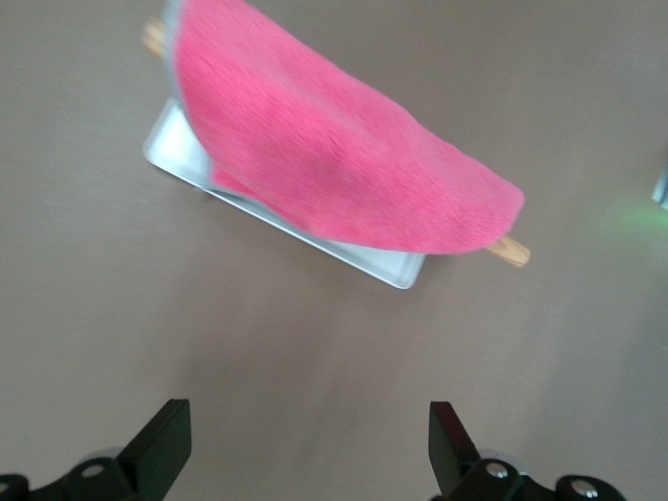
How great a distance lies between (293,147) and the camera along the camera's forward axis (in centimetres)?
20.2

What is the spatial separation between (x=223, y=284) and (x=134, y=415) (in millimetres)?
113

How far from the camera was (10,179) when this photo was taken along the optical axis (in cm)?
26.1

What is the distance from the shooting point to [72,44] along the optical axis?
0.889 feet

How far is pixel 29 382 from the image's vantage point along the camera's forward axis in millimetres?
267

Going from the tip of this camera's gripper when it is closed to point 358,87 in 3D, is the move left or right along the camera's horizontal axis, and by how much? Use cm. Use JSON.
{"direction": "right", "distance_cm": 2.2}

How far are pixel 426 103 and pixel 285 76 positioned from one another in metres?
0.21

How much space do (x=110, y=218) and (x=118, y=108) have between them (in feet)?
0.26

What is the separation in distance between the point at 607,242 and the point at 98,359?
1.689 ft

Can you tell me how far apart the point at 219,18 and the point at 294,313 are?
21.4cm

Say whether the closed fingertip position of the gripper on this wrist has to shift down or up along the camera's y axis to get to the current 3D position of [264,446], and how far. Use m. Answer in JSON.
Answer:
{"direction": "down", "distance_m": 0.091}

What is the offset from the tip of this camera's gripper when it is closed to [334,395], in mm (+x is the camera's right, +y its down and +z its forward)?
(8, 56, 178)

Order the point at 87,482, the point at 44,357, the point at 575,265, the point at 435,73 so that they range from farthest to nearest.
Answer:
1. the point at 575,265
2. the point at 435,73
3. the point at 44,357
4. the point at 87,482

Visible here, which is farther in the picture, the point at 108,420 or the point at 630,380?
the point at 630,380

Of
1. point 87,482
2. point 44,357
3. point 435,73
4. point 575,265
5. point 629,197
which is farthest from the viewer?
point 629,197

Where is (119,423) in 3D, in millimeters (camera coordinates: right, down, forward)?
(-155, 120, 285)

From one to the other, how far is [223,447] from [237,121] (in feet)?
0.81

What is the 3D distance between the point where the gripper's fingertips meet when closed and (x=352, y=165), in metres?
0.12

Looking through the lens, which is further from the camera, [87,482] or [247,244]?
[247,244]

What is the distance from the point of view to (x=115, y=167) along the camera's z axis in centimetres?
28.1

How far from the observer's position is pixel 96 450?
0.919ft

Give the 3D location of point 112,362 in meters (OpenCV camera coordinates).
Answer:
(-0.159, 0.076, 0.283)

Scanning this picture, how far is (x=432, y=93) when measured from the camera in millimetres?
370

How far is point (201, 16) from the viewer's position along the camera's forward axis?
177 millimetres

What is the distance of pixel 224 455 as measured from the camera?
31.1 centimetres

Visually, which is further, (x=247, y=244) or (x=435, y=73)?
(x=435, y=73)

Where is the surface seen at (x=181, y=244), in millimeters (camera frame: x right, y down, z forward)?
(-115, -8, 297)
